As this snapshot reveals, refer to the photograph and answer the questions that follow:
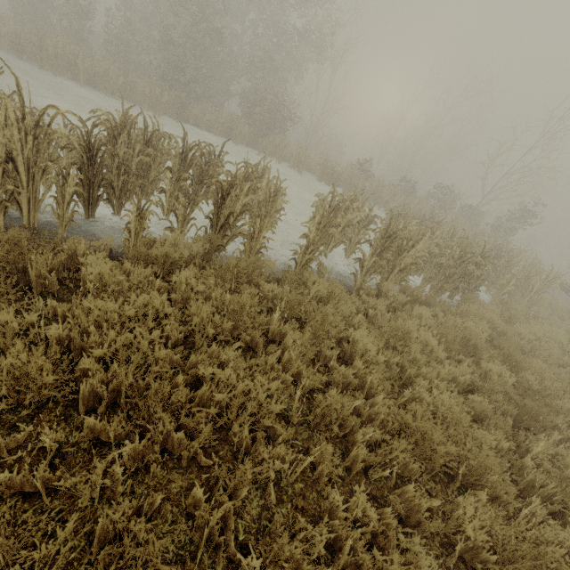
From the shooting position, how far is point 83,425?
2.50 metres

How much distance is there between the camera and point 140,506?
2053mm

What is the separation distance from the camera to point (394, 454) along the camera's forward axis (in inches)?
118

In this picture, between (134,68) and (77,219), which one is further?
(134,68)

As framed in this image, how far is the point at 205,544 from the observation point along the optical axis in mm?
2156

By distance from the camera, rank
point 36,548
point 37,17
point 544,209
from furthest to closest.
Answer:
1. point 544,209
2. point 37,17
3. point 36,548

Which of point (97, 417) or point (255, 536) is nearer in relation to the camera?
point (255, 536)

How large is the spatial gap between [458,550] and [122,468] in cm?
299

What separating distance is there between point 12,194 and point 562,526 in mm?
8372

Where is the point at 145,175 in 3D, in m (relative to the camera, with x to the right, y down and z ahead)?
(-3.22, -2.54, 6.58)

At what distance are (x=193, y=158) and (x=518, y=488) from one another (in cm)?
817

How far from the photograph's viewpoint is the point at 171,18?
23922 millimetres

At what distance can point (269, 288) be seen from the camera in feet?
16.7

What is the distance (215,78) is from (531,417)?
28.1 meters

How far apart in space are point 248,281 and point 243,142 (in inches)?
830

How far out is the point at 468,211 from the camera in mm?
26047

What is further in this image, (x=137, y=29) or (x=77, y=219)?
(x=137, y=29)

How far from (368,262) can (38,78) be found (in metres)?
19.0

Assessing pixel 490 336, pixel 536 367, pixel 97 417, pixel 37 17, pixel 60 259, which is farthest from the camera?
pixel 37 17

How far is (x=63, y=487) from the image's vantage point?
1970 millimetres

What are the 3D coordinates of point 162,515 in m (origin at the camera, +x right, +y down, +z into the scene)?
(-0.95, 1.78, 2.21)

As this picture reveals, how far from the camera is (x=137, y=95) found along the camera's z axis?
19453mm

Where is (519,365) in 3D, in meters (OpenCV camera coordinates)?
(4.76, 1.64, 5.78)
